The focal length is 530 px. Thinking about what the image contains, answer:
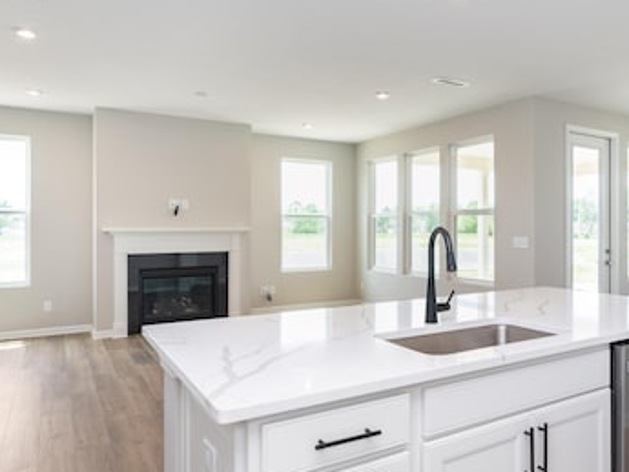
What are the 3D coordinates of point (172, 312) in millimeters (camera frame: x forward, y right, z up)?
(6876, -1683, -926)

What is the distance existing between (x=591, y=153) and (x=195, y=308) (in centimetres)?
515

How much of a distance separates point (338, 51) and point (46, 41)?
2.09 m

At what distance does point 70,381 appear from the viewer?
15.7 feet

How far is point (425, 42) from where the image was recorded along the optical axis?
12.3 feet

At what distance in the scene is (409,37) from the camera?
365 centimetres

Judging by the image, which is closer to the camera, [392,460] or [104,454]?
[392,460]

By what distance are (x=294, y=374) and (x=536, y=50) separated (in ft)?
11.1

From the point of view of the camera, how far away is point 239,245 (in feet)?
23.4

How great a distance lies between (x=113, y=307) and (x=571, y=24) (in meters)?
5.61

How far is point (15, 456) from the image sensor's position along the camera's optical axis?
3331 mm

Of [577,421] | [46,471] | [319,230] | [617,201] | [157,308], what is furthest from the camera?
[319,230]

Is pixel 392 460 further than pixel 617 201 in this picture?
No

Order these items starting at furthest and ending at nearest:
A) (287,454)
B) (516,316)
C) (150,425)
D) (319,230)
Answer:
(319,230)
(150,425)
(516,316)
(287,454)

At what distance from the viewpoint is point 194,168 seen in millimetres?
6946

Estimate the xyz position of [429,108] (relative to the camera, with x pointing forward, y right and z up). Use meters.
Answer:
(5.91, 1.33, 1.46)

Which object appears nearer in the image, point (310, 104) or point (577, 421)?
point (577, 421)

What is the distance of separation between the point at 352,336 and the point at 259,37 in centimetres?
263

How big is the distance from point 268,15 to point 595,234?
14.5 ft

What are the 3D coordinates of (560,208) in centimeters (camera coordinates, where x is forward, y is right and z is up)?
(535, 263, 29)

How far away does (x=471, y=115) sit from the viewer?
6.04 metres

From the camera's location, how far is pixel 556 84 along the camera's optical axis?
4.70 metres

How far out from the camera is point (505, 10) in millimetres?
3082
